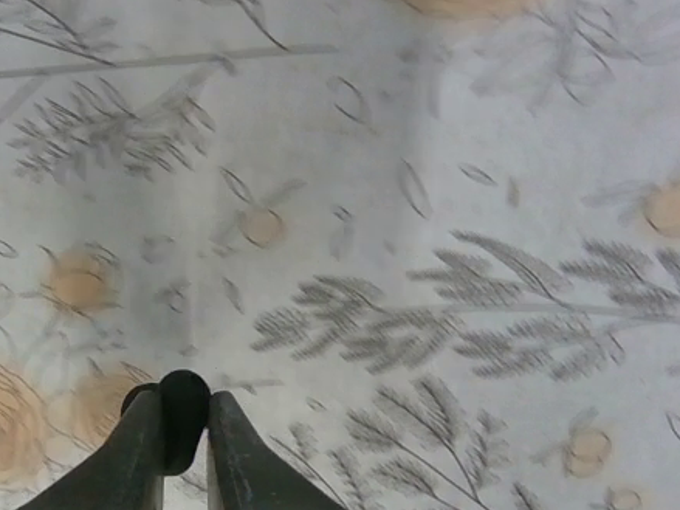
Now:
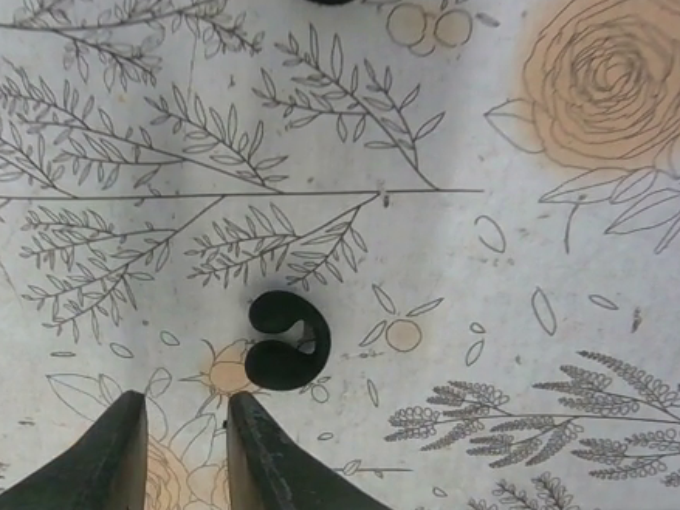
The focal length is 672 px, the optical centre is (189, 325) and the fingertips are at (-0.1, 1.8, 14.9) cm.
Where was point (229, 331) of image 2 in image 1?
[70, 235]
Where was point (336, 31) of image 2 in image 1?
out of view
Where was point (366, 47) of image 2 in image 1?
out of view
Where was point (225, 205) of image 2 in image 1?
[48, 83]
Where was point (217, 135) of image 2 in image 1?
out of view
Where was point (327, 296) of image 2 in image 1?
[174, 187]
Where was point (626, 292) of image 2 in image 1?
[500, 160]
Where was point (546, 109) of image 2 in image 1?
out of view
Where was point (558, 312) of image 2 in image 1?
[429, 189]
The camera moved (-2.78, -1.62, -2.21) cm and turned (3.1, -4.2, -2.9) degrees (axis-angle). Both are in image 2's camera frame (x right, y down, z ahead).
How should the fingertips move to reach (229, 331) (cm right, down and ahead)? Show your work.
In image 1: (70, 235)
Lens distortion: small
Without the rotation = (70, 235) rotated by (-3.1, 4.2, 2.9) degrees = (124, 268)
Parallax in x = 124 - 229 = -105 px
Pixels from centre = 124 - 189 = -65 px
Depth = (focal length · move right - pixels from centre · move ahead) / parallax = (672 · (-2.78) - (-65) · (-2.21)) / (-105) = (-1868.16 - 143.65) / (-105) = -2011.81 / (-105) = 19.2 cm
Right of the camera = (x - centre x) · depth / focal length = (229 - 189) · 19.2 / 672 = 1.1 cm
Down from the camera = (y - centre y) · depth / focal length = (331 - 325) · 19.2 / 672 = 0.2 cm
From the fingertips = (right, down, depth) - fingertips = (1.1, 0.2, 19.2) - (-0.1, 1.8, 14.9) = (1.2, -1.6, 4.3) cm
Is that point where the fingertips would close? no
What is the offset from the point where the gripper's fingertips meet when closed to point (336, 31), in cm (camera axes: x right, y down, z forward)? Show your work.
In image 1: out of view, so can't triangulate
Estimated depth ≈ 16.0 cm
Right of the camera = (x - centre x) · depth / focal length = (336 - 189) · 16.0 / 672 = 3.5 cm
Down from the camera = (y - centre y) · depth / focal length = (31 - 325) · 16.0 / 672 = -7.0 cm
From the fingertips = (right, down, depth) - fingertips = (3.5, -7.0, 16.0) - (-0.1, 1.8, 14.9) = (3.6, -8.8, 1.1) cm
Is that point where the fingertips would close? no
